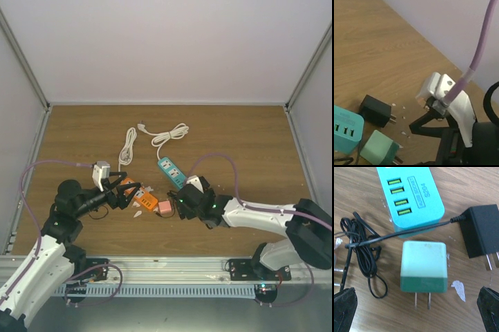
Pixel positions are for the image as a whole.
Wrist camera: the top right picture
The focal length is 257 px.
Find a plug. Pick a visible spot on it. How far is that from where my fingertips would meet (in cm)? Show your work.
Where the fingertips would meet: at (401, 151), depth ≈ 9.5 cm
Plug: at (375, 110), depth ≈ 41.3 cm
Forward = object depth − fingertip depth = 41.3 − 9.5 = 31.8 cm
Right of the fingertips ≈ -3.9 cm
Down from the fingertips ≈ 4.8 cm
Total distance = √(forward² + right² + down²) = √(31.8² + (-3.9)² + 4.8²) = 32.4 cm
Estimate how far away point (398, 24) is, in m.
0.80
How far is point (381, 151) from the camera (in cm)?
35.6
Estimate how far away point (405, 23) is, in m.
0.84
